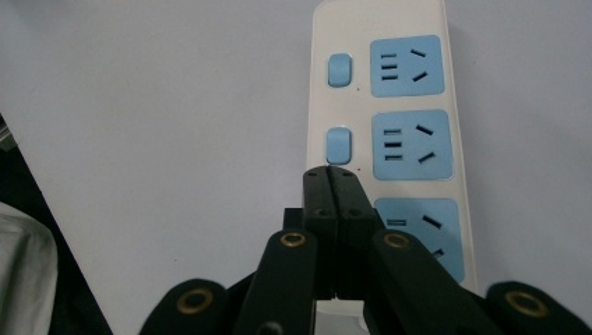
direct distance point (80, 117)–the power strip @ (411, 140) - 233 millimeters
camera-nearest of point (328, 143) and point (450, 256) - Point (450, 256)
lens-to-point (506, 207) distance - 150 millimeters
